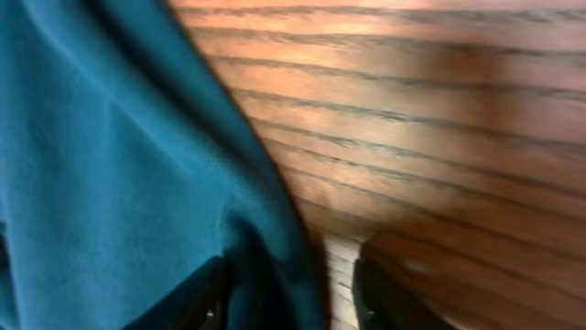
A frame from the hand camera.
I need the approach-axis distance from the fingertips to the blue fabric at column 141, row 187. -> 3.2cm.
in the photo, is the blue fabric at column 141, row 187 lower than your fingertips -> No.
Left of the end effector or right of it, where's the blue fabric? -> Left.
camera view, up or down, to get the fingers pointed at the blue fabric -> Up.
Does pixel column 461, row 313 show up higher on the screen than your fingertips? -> No.
